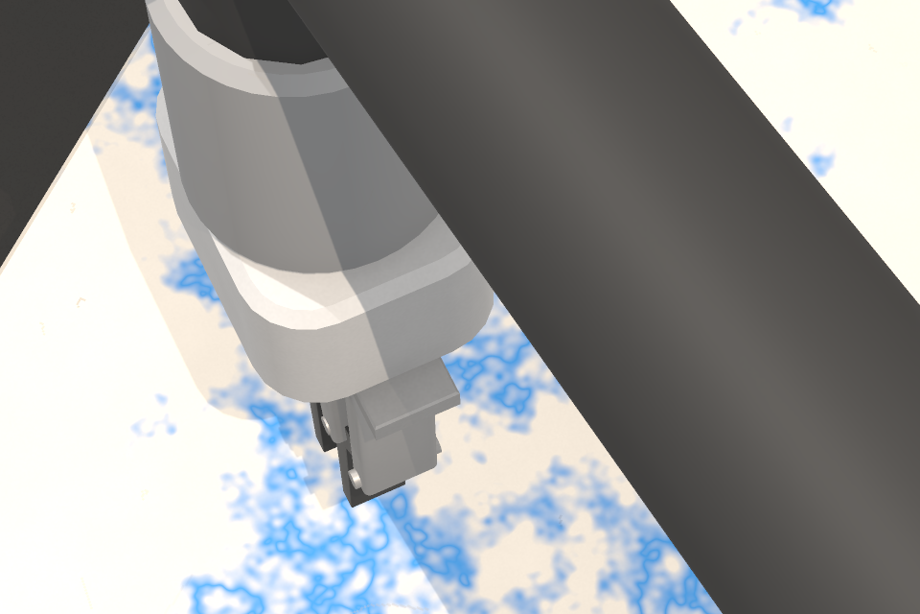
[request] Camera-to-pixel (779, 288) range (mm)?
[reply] 493
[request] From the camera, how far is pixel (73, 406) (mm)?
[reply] 993
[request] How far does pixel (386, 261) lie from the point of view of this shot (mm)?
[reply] 735
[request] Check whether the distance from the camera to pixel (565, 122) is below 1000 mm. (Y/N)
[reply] Y.
